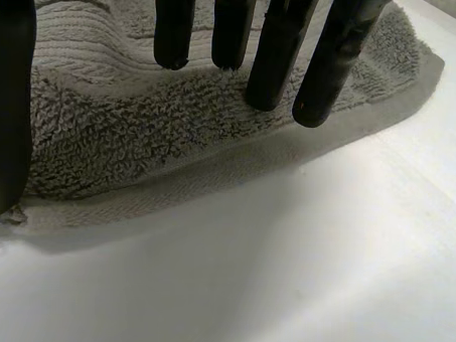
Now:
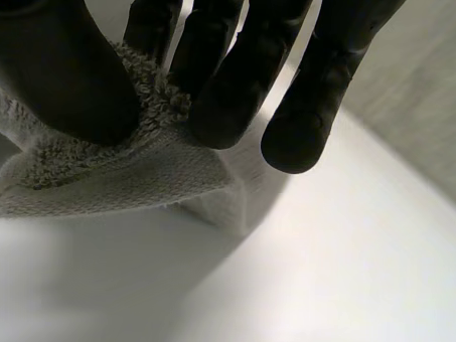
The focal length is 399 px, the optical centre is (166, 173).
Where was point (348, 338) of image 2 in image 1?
out of view
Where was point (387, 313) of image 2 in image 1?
out of view
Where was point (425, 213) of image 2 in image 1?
out of view
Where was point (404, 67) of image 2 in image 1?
out of view
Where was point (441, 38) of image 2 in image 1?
out of view
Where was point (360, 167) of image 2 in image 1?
out of view
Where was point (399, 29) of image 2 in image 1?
out of view
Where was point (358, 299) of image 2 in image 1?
out of view
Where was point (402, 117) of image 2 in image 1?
out of view
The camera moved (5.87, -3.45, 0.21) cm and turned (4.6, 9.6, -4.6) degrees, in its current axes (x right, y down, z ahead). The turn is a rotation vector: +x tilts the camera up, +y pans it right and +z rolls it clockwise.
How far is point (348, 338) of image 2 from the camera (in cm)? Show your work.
In image 1: out of view, so can't triangulate
Estimated depth ≈ 27.5 cm
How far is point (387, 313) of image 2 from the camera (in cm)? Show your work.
In image 1: out of view, so can't triangulate
Estimated depth ≈ 31.4 cm
